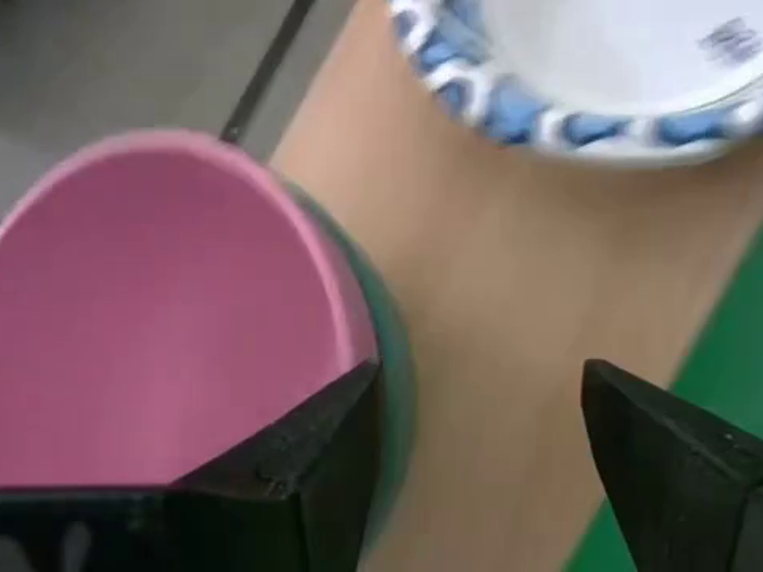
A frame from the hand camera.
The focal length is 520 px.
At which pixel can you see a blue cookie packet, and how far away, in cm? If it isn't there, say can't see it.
can't see it
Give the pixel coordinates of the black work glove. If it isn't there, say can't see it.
can't see it
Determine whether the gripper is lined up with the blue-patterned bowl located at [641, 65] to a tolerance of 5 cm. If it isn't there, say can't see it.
No
